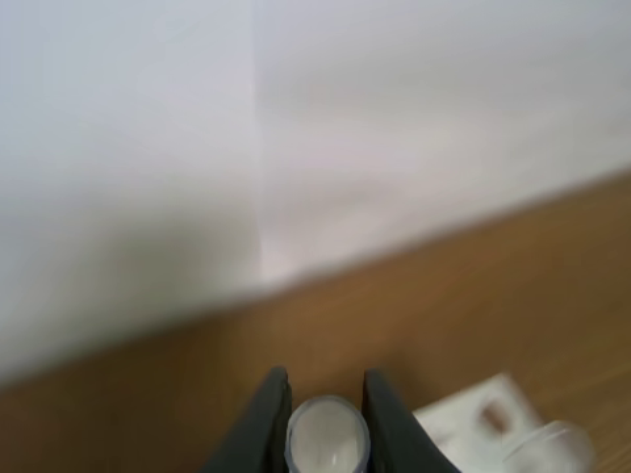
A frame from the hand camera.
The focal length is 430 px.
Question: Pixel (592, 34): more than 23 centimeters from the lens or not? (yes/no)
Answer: yes

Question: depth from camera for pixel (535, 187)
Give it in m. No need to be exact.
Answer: approximately 0.42 meters

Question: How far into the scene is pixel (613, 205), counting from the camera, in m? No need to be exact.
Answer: approximately 0.45 meters

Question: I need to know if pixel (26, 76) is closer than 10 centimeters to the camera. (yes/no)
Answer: no

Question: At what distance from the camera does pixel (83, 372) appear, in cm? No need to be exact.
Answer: approximately 31 centimeters

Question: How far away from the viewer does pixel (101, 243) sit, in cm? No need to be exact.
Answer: approximately 25 centimeters

